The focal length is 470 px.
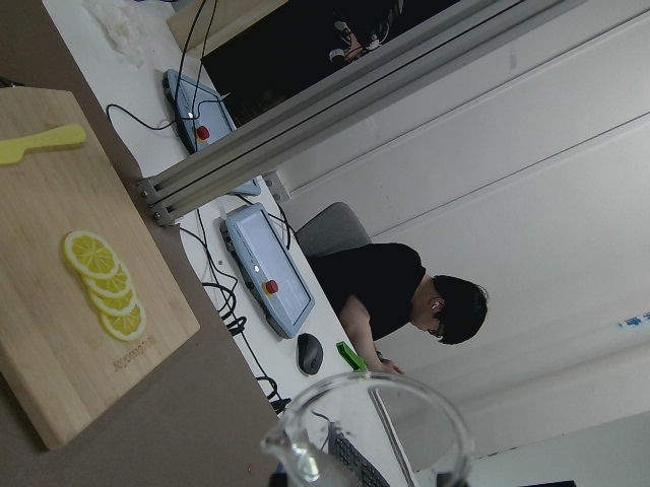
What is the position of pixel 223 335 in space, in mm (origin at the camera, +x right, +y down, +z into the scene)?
(-143, 131, 659)

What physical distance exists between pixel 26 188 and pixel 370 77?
0.367m

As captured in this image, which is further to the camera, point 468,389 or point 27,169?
point 468,389

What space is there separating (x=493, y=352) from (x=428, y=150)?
1177mm

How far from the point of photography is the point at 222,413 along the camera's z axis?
593 mm

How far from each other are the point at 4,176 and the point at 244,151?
247mm

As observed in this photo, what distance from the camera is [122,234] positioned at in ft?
1.762

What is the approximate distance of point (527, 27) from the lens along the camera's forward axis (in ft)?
1.555

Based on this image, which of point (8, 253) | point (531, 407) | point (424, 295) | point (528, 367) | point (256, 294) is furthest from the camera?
point (528, 367)

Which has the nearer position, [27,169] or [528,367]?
[27,169]

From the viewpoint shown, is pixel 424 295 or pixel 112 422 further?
pixel 424 295

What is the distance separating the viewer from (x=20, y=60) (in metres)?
0.532

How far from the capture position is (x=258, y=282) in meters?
0.978

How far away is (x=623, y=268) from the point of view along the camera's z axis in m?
2.369

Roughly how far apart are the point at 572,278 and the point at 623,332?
14.21 inches

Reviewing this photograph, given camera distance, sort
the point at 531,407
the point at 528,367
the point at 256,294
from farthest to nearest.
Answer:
the point at 528,367 > the point at 531,407 > the point at 256,294

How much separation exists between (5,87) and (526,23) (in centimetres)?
54.1

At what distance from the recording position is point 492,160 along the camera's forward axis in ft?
7.715

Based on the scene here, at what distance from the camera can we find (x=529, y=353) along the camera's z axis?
8.017ft

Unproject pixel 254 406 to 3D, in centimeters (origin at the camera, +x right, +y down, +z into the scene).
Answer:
(-10.1, 23.1, 65.8)

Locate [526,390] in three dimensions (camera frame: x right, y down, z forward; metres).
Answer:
(0.977, 0.723, 2.288)

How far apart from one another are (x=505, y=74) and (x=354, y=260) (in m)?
1.318

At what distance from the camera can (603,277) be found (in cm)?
239.8
